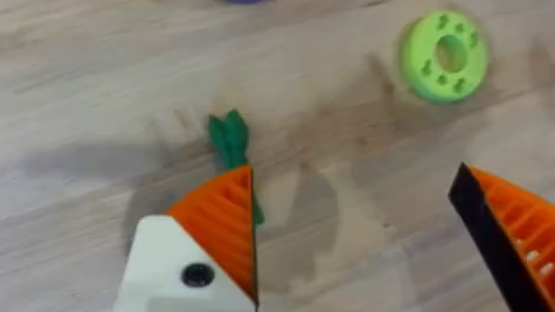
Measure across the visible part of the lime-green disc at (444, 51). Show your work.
Physical size ≈ 9.5 cm
Opposite edges: (444, 11), (444, 101)
Size in the image = 101 − 11 = 90 px
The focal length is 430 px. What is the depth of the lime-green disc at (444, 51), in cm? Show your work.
Distance = focal length × physical size ÷ size in the image = 430 × 9.5 ÷ 90 = 45.4 cm
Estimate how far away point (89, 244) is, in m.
0.341
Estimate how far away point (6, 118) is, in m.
0.340
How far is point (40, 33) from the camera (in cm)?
35.9
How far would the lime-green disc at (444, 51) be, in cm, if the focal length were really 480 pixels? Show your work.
Distance = focal length × physical size ÷ size in the image = 480 × 9.5 ÷ 90 = 50.7 cm
